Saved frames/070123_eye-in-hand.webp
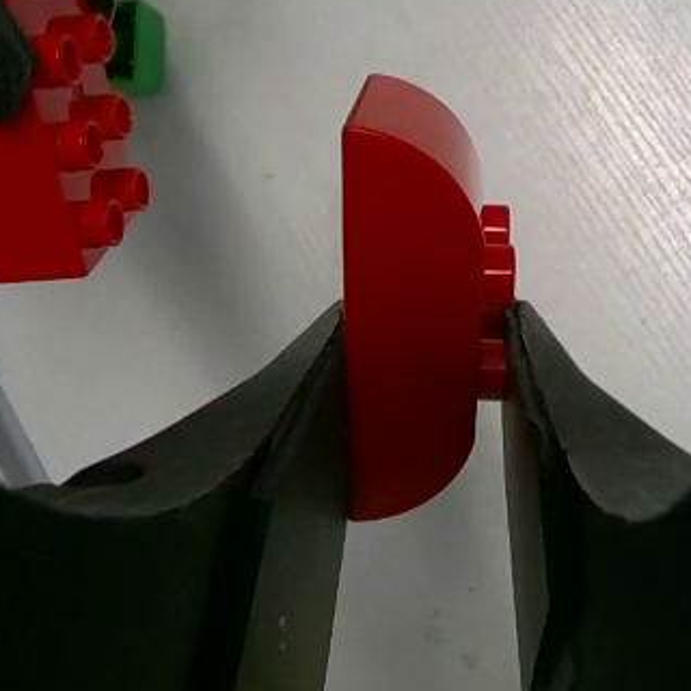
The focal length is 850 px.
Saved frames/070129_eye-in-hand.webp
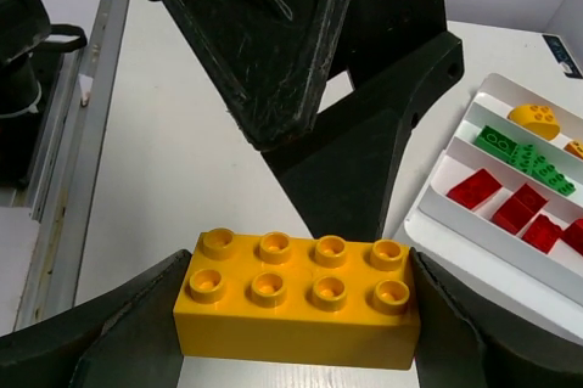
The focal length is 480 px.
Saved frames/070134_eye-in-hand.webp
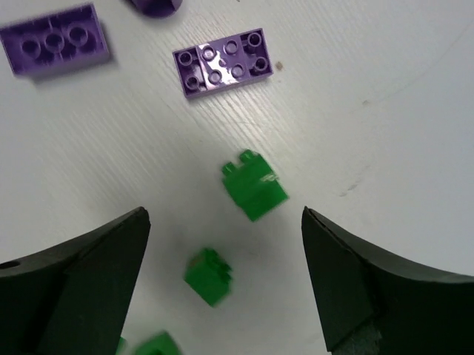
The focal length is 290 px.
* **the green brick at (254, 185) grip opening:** 3.2 cm
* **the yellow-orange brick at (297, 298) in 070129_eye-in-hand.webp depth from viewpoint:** 12.4 cm
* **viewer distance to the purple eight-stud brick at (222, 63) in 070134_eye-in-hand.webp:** 19.6 cm
